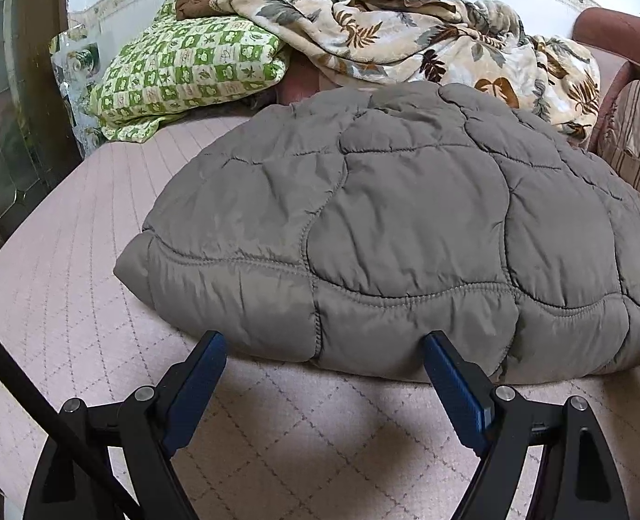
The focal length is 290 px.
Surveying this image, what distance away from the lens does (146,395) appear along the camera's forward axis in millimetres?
67

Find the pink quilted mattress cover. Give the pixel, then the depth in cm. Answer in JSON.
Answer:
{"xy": [309, 448], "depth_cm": 12.8}

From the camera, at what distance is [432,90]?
0.255 m

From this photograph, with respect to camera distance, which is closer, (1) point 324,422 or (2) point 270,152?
(1) point 324,422

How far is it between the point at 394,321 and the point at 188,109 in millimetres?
638

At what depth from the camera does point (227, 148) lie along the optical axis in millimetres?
227

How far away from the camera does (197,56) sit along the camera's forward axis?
0.414 metres

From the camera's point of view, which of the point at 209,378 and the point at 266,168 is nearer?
the point at 209,378

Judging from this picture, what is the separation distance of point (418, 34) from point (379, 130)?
1.601ft

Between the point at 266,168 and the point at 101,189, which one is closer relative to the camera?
the point at 266,168

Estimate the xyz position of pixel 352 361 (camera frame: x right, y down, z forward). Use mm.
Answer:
(16, 49, 132)

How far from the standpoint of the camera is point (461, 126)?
17.7 cm

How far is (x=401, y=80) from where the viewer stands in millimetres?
466

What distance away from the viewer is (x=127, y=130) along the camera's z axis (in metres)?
0.525

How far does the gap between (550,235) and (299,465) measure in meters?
0.177

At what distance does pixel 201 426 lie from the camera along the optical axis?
135 millimetres

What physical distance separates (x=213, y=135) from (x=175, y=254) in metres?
0.434

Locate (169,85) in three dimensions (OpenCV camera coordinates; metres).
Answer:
(-0.313, -0.357, 0.451)
